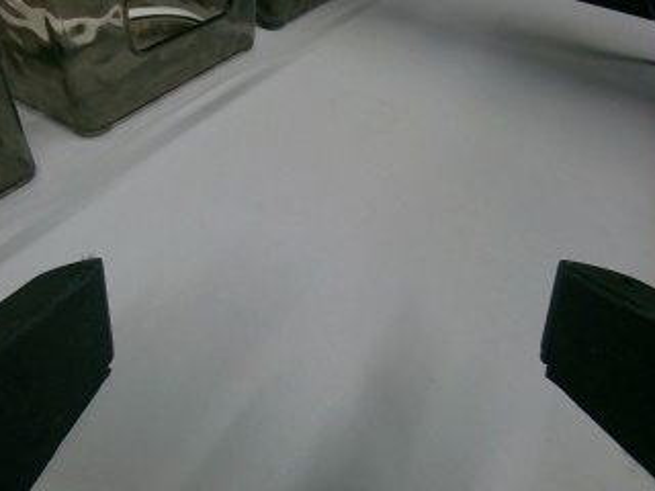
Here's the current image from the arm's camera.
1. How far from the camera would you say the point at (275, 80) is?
about 28.2 cm
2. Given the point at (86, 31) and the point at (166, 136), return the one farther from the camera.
the point at (166, 136)
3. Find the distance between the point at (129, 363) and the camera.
about 14.2 cm
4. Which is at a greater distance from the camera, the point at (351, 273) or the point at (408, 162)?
the point at (408, 162)
